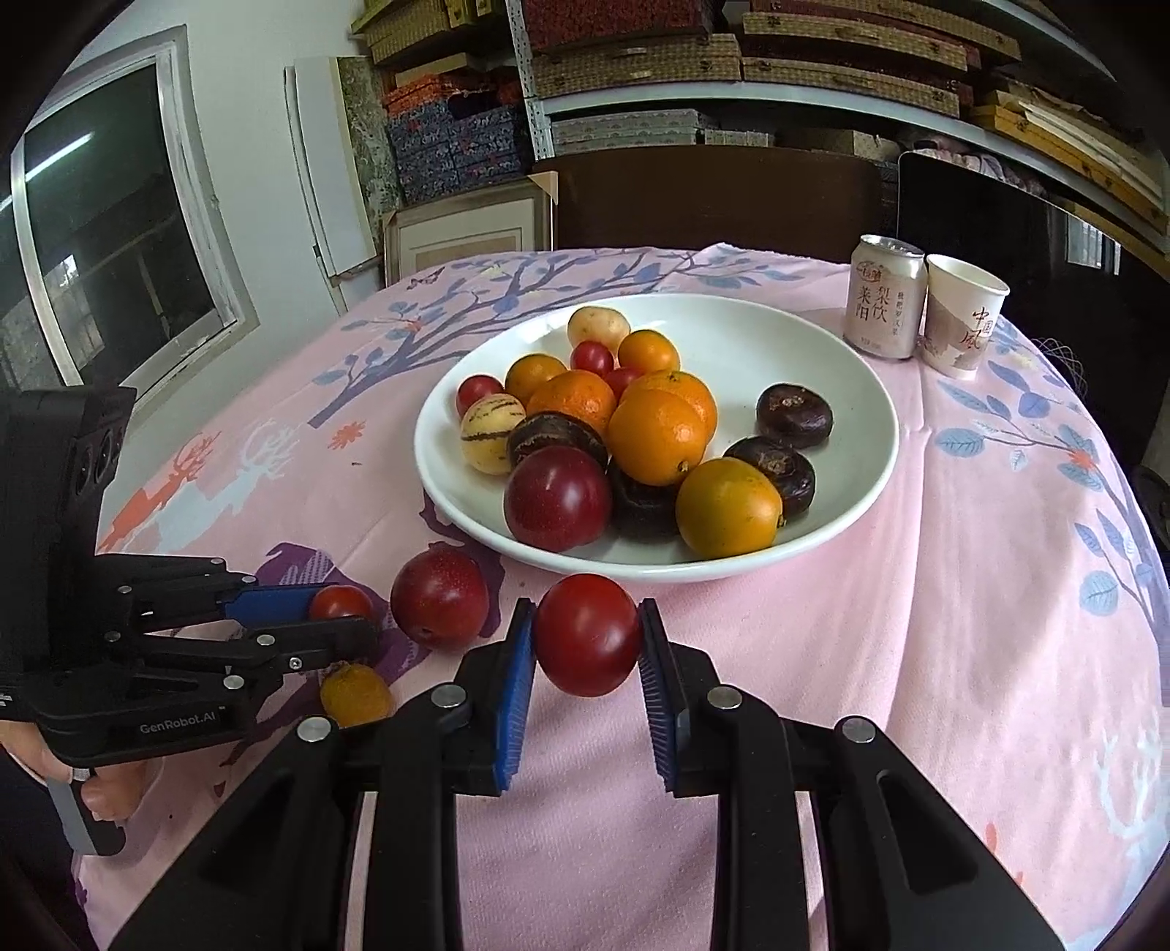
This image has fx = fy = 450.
Of the two, the paper cup and the orange at pixel 656,437, which is closest to the camera? The orange
width check, the orange at pixel 656,437 vs 6.3 cm: is it wider No
Camera-wise, the white plate or the small yellow fruit at pixel 355,695, which is closer? The small yellow fruit
